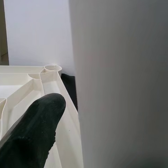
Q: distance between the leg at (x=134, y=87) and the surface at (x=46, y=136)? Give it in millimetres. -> 47 millimetres
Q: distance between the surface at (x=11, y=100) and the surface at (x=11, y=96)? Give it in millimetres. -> 11 millimetres
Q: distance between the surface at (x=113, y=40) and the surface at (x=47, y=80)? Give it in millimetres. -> 401 millimetres
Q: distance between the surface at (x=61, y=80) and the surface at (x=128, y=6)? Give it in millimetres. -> 389 millimetres
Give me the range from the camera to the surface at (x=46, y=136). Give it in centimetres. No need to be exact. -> 7 centimetres
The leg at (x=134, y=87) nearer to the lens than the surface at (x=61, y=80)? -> Yep
